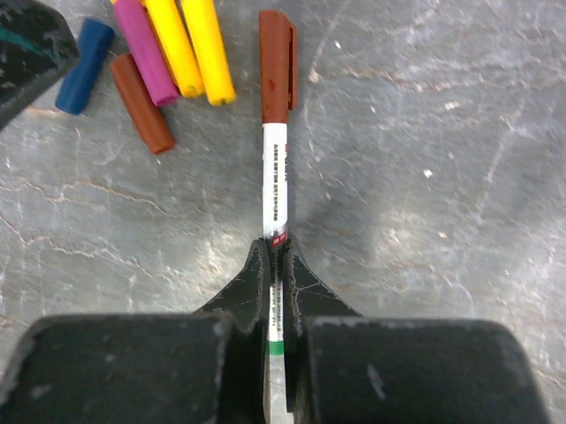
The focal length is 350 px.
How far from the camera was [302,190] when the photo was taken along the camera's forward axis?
14.8cm

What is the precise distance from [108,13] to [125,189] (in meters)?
0.08

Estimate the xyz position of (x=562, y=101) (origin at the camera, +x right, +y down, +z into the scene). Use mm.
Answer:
(104, -41, 126)

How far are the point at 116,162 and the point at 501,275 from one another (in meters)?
0.17

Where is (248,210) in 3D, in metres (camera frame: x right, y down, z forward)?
(-0.015, -0.001, 0.153)

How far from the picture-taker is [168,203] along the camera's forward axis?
0.16m

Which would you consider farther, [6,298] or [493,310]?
[6,298]

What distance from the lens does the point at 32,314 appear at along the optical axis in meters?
0.18

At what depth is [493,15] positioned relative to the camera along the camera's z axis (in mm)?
126

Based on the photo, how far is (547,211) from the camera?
133 mm

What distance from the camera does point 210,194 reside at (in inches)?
6.10

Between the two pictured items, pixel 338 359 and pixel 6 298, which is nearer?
pixel 338 359

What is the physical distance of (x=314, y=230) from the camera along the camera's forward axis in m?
0.15

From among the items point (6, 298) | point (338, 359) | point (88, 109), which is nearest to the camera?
point (338, 359)

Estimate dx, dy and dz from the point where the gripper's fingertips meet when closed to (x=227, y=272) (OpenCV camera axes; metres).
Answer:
(-0.024, 0.011, 0.009)

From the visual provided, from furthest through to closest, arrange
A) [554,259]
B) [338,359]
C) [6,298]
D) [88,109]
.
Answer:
[6,298]
[88,109]
[554,259]
[338,359]

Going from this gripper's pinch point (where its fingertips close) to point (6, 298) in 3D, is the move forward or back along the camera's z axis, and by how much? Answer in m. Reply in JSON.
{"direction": "forward", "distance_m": 0.034}

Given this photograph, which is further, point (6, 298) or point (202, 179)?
point (6, 298)

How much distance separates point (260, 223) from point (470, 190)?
87 millimetres

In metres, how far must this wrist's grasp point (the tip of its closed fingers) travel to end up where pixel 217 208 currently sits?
0.03

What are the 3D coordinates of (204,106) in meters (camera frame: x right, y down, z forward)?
(-0.034, -0.046, 0.149)

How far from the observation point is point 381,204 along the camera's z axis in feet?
0.47

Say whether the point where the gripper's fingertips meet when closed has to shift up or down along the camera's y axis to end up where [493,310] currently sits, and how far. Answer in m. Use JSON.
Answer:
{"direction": "down", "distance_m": 0.024}

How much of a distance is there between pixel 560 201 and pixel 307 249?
100mm

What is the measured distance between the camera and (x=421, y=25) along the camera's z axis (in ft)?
0.43

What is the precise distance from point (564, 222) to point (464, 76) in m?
0.07

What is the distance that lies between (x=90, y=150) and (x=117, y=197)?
0.99 inches
